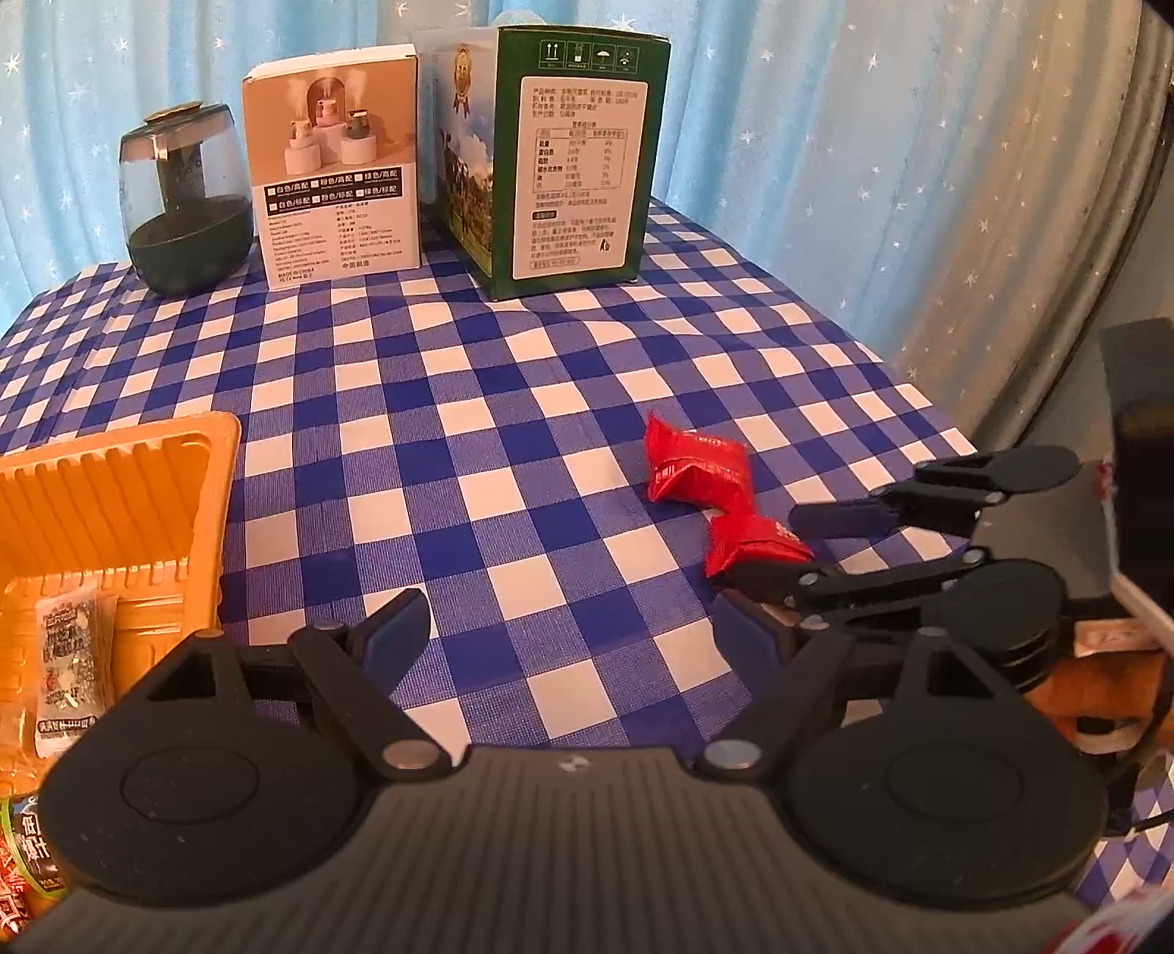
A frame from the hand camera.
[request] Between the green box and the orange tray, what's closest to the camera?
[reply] The orange tray
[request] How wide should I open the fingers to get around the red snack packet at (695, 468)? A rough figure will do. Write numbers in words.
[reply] Three centimetres
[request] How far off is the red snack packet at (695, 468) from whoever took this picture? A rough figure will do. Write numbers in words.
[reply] Twenty-six centimetres
